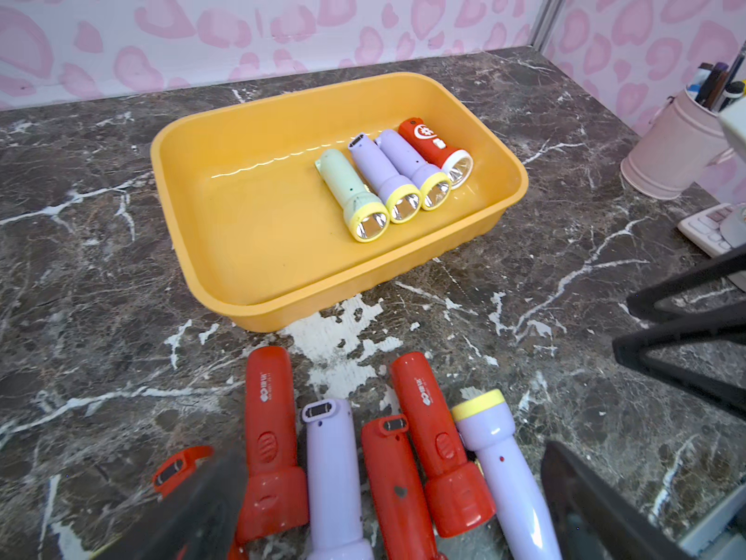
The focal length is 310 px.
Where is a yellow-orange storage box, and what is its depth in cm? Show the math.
Pixel: (253, 219)
Edge pixels: (173, 245), (486, 126)
Span in pixels = sqrt((486 - 173)^2 + (245 - 126)^2) = 335 px
Real span: about 35.3 cm
Depth = focal length * real span / span in pixels = 310 * 35.3 / 335 = 32.7 cm
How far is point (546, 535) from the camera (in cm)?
21.3
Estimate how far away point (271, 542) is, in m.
0.22
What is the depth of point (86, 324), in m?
0.28
